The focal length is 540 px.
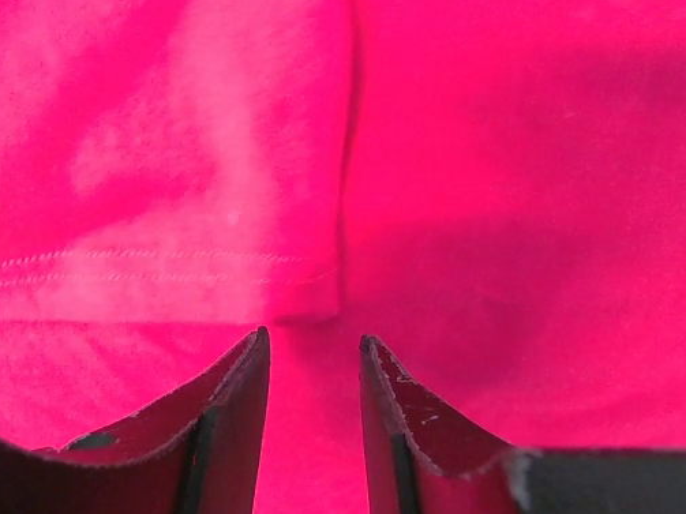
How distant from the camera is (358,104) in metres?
0.145

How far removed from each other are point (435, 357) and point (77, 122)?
0.125 m

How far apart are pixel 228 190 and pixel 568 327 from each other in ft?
0.364

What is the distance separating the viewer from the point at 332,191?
147 millimetres

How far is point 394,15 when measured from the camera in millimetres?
138

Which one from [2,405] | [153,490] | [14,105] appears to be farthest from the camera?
[2,405]

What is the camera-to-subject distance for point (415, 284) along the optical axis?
0.162 metres

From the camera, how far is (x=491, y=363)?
0.558ft

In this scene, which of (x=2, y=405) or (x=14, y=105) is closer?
(x=14, y=105)

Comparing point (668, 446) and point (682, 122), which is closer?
point (682, 122)

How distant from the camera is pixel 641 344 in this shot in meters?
0.168

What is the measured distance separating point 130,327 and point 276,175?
0.071 meters

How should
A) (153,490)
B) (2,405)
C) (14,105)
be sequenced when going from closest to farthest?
(153,490), (14,105), (2,405)

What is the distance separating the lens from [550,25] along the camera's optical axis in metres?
0.138

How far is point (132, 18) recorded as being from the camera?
0.134 meters

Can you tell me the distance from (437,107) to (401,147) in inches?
0.55

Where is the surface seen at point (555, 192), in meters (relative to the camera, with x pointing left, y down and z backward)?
(-0.060, -0.018, -0.152)

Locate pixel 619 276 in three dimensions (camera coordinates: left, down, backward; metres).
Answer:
(-0.083, 0.006, -0.161)

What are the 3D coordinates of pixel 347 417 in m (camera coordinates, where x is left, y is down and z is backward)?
(-0.001, 0.054, -0.178)

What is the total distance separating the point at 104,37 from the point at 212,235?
0.056 metres

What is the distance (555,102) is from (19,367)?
184mm

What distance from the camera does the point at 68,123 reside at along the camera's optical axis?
14.4 centimetres

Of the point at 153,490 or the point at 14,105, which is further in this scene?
the point at 14,105
